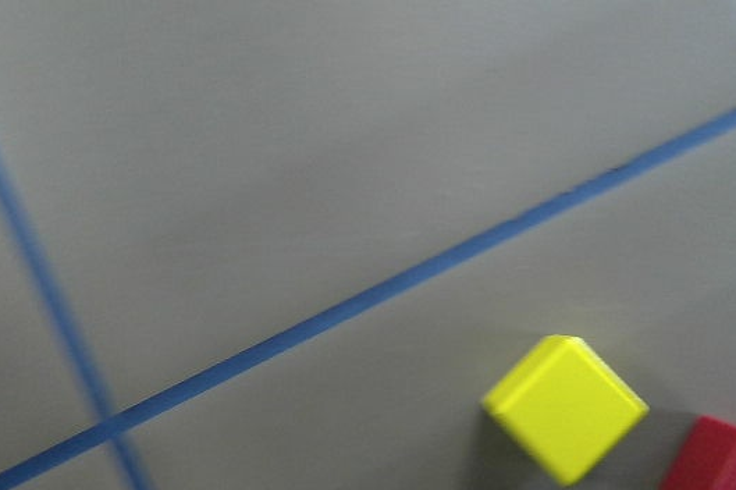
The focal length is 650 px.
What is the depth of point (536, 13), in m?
0.351
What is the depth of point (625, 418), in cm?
29.7
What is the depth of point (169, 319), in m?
0.340
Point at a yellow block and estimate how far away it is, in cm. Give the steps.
Position in the image: (564, 405)
Edge pixels: (523, 446), (604, 365)
Apparent size = sqrt((604 - 523)^2 + (446 - 365)^2) = 115 px
Real size: about 5.3 cm
Distance from the camera = focal length * real size / apparent size = 650 * 5.3 / 115 = 30.0 cm
